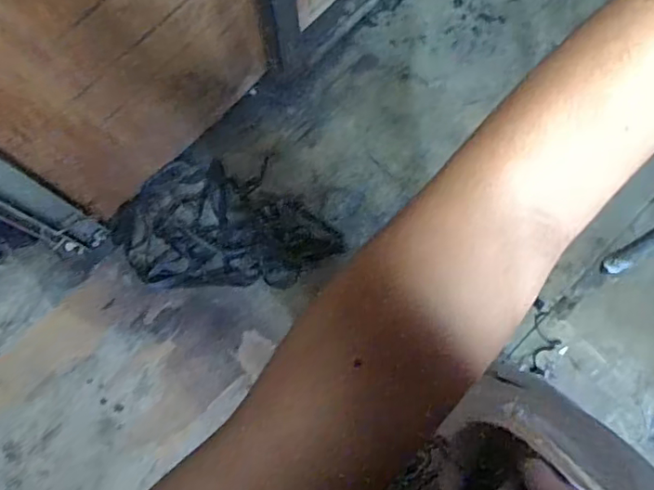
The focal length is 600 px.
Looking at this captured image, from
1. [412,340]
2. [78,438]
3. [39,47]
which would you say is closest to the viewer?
[412,340]

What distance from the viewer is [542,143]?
0.265 metres

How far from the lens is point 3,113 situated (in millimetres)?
1075

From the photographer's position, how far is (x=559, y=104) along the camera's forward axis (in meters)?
0.261

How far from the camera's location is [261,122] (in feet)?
5.449

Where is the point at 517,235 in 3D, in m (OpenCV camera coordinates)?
(0.085, -0.004, 0.267)

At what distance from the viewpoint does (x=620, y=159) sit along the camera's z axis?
0.928 feet

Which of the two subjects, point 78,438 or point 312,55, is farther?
point 312,55

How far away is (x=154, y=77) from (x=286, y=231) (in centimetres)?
50.0

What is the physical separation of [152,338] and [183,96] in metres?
0.604

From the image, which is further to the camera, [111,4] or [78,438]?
[78,438]

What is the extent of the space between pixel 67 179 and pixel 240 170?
44.7cm

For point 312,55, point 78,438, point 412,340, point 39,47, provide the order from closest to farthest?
point 412,340 → point 39,47 → point 78,438 → point 312,55

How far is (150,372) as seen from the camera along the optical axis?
4.850 ft

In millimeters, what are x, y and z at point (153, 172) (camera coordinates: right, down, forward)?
(-438, -185, 1518)

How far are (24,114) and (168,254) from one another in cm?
52.2

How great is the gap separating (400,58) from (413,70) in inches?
2.07

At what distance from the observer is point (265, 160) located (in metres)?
1.614

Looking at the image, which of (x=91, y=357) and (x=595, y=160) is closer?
(x=595, y=160)

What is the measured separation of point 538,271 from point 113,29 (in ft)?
3.536

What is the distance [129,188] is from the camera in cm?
151.0

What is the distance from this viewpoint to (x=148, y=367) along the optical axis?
1484mm

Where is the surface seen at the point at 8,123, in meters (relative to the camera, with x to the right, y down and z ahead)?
(-0.580, -0.221, 1.094)
